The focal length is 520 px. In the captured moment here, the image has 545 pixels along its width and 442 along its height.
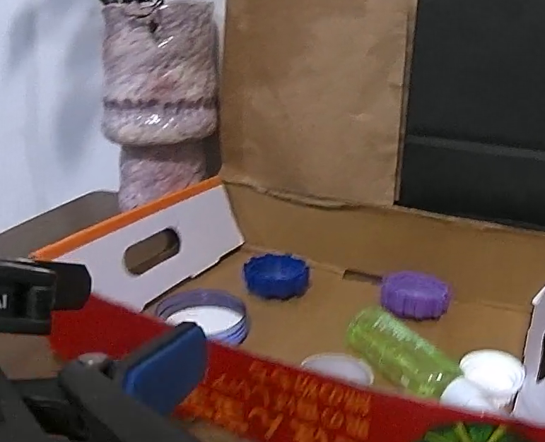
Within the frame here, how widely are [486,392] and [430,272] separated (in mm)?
159

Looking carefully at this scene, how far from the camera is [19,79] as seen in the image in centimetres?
77.7

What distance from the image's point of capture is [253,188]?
49.3cm

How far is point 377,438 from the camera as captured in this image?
21.8 centimetres

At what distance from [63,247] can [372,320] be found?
0.218m

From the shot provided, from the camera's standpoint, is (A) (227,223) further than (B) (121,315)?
Yes

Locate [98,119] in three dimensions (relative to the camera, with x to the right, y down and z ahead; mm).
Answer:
(-256, -142, 723)

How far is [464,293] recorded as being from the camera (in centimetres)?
41.3

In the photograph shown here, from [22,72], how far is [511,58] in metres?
0.730

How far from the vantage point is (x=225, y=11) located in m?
0.553

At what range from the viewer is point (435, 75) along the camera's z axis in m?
0.406

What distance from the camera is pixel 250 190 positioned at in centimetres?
49.5

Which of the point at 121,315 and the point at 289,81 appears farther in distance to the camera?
the point at 289,81

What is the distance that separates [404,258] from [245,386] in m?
0.229

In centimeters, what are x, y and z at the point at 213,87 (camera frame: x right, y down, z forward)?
(-6.8, -14.4, 56.5)

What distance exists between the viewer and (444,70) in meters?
0.402

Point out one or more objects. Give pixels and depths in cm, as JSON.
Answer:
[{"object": "cardboard box", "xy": [308, 407], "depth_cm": 23.2}]

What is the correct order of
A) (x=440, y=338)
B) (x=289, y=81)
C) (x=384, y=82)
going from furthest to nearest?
1. (x=289, y=81)
2. (x=384, y=82)
3. (x=440, y=338)
